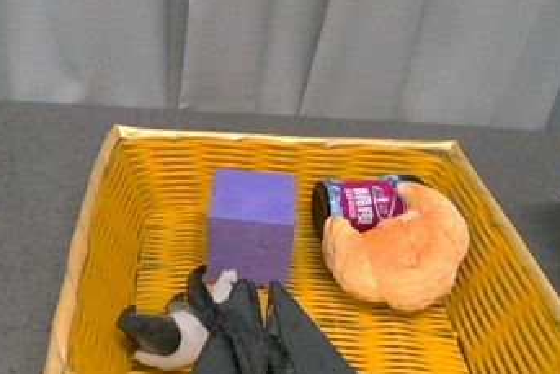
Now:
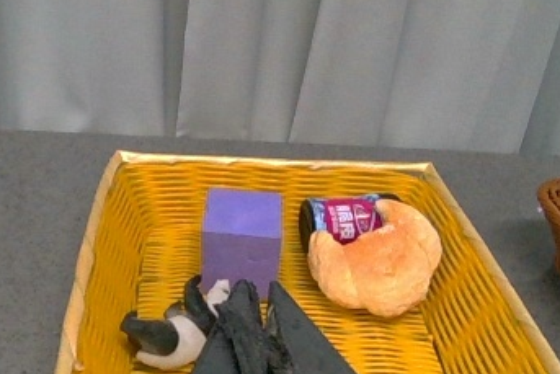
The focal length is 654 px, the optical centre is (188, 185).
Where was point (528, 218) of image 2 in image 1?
[556, 200]
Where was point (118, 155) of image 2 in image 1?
[116, 131]
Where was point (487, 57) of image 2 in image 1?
[516, 26]
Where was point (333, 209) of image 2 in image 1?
[350, 192]
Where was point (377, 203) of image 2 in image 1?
[399, 186]
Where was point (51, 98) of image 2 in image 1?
[45, 67]
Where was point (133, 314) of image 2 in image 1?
[130, 309]
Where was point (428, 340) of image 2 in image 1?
[452, 337]
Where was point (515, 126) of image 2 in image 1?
[541, 101]
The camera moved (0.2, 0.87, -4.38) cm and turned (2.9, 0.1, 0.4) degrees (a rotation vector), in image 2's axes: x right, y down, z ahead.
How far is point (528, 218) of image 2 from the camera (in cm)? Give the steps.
Same point in image 1: (556, 200)
Lens distortion: small
Corrected for the turn = (556, 200) rotated by (-2.9, -0.1, -0.4) degrees = (556, 231)
Shift in x = 556 - 528 = 28 px
Pixels from centre = 556 - 188 = 368 px
Depth = (focal length * move right - pixels from centre * move ahead) / shift = (654 * 0.2 - 368 * (-4.38)) / 28 = (130.8 - (-1611.84)) / 28 = 1742.64 / 28 = 62.2 cm
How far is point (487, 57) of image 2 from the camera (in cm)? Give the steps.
Same point in image 1: (516, 26)
Lens distortion: small
Corrected for the turn = (516, 26) rotated by (-2.9, -0.1, -0.4) degrees = (510, 59)
Shift in x = 510 - 487 = 23 px
Pixels from centre = 510 - 188 = 322 px
Depth = (focal length * move right - pixels from centre * move ahead) / shift = (654 * 0.2 - 322 * (-4.38)) / 23 = (130.8 - (-1410.36)) / 23 = 1541.16 / 23 = 67.0 cm
